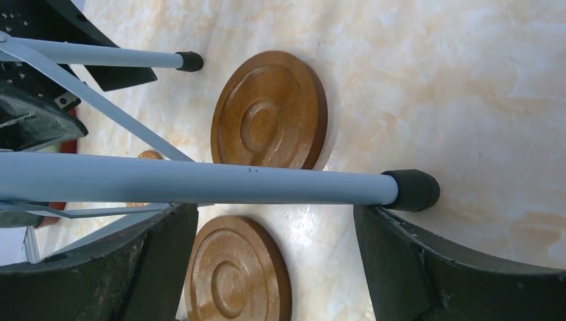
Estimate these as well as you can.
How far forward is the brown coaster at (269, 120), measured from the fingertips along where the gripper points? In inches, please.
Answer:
Around 3.0 inches to go.
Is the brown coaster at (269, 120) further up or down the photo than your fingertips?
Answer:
The brown coaster at (269, 120) is further up in the photo.
